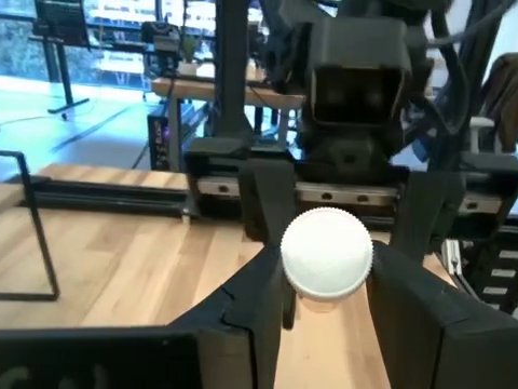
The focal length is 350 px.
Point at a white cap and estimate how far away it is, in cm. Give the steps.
Position in the image: (325, 241)
Edge pixels: (326, 208), (326, 300)
Apparent size = 300 - 208 = 92 px
Physical size ~ 2.7 cm
Distance from the camera = focal length * physical size / apparent size = 350 * 2.7 / 92 = 10.3 cm
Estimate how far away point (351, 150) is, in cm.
19.0
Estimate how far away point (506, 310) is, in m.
0.707
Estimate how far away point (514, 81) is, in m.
2.068
